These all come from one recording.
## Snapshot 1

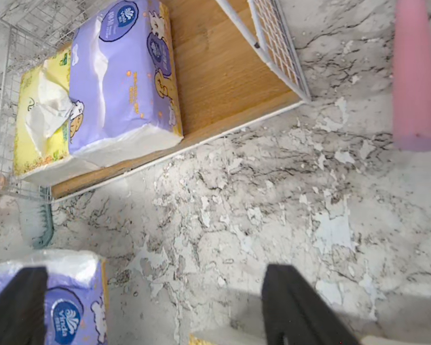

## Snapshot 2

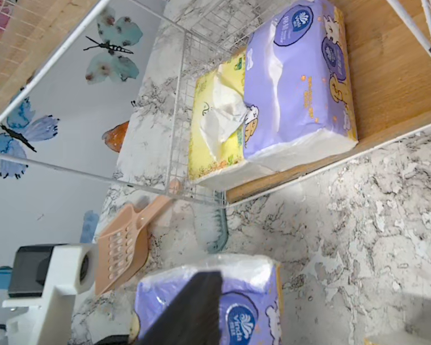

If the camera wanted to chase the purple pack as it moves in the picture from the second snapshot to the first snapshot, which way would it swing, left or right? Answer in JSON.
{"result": "left"}

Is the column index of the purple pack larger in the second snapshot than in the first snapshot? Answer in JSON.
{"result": "yes"}

